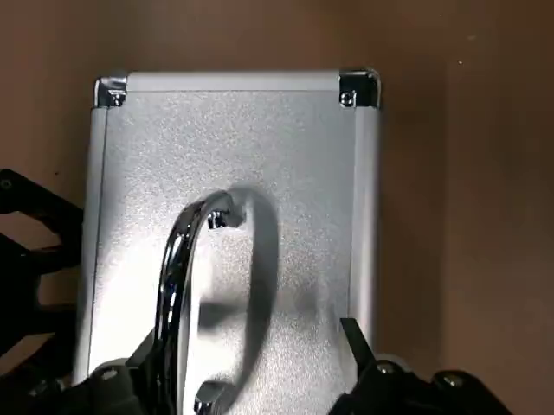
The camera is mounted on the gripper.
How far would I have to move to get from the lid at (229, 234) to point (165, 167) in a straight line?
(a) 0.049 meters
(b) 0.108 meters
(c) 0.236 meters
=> a
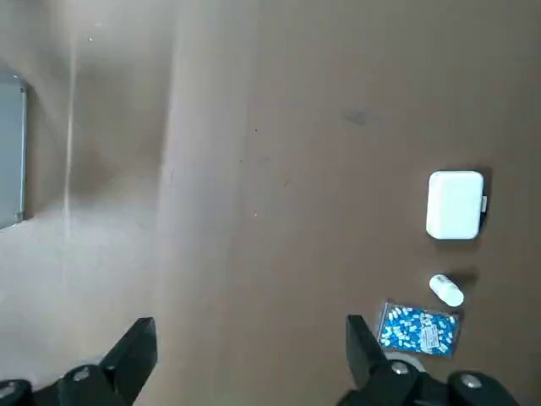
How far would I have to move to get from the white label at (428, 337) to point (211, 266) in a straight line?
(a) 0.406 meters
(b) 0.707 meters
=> a
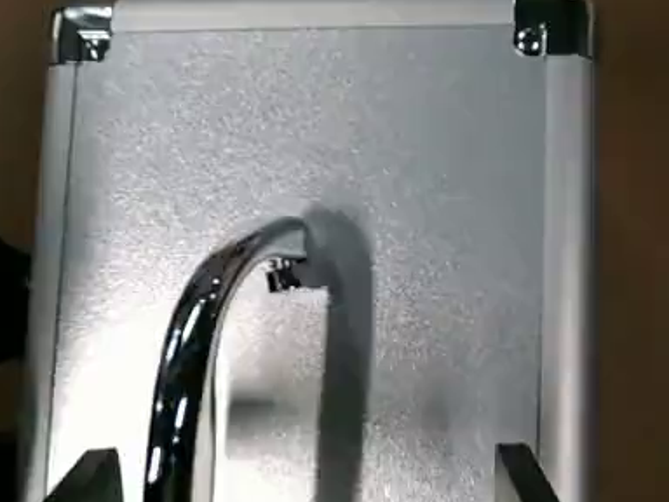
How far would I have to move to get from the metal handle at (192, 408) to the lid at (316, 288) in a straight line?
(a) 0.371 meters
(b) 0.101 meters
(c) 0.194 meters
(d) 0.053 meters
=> d
